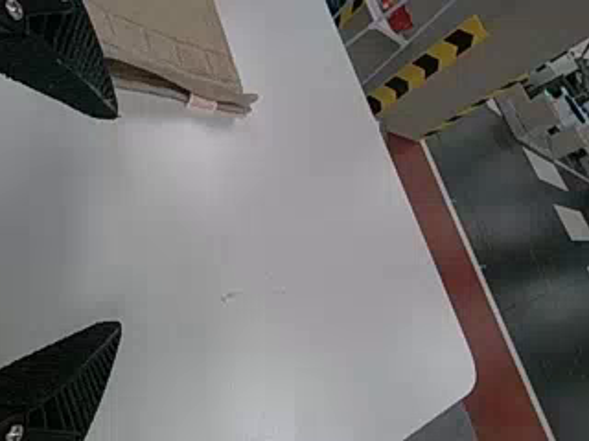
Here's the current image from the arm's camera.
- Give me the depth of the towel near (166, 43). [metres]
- 0.33 metres.
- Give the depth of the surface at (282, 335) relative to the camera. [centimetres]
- 29 centimetres.
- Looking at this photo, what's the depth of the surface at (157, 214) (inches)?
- 10 inches.
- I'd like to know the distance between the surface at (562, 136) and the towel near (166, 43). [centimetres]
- 840 centimetres.
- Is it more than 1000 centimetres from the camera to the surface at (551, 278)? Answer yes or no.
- No.
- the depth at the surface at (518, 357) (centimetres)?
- 262 centimetres.
